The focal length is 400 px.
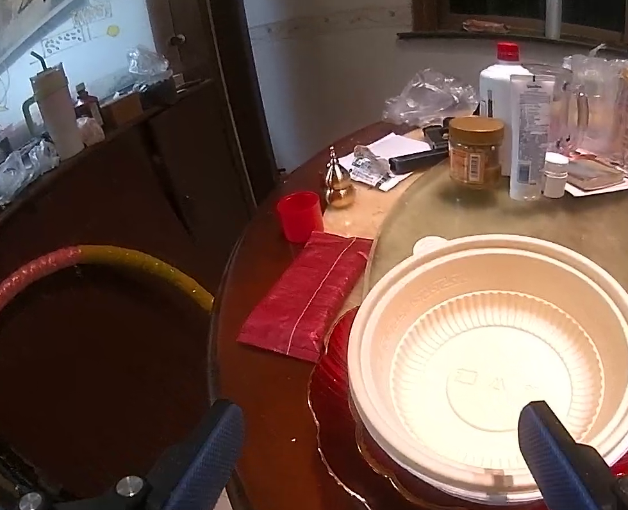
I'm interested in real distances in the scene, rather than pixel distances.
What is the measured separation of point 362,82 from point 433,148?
1.157 meters

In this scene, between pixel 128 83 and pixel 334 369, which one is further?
pixel 128 83

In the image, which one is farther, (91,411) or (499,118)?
(91,411)

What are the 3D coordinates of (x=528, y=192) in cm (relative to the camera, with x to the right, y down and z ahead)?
(25.1, -8.0, 41.4)

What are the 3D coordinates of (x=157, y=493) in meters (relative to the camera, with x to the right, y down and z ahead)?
(-0.036, 0.049, 0.069)

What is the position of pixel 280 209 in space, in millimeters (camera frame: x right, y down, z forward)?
(-40, -54, 473)

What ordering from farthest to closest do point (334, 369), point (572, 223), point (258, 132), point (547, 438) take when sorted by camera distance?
point (258, 132) → point (572, 223) → point (334, 369) → point (547, 438)

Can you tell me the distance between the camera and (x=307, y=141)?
74.16 inches

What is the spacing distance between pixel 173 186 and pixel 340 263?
37.97 inches

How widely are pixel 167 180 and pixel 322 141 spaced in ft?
2.930

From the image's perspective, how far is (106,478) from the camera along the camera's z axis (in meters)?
0.798

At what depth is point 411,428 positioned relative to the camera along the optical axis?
0.559 ft

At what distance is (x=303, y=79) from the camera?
1.704 m

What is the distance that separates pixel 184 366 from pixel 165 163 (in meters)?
0.626

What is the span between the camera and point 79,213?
879 mm

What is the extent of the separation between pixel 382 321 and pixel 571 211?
390 mm

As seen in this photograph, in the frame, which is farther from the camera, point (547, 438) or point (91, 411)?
point (91, 411)

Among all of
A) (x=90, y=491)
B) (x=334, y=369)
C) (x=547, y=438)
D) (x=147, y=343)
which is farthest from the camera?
(x=147, y=343)

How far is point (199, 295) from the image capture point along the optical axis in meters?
1.047

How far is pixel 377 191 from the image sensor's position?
1.804ft

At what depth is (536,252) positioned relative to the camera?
0.190 metres

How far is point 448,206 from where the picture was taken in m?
0.479

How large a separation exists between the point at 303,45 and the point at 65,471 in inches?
69.76
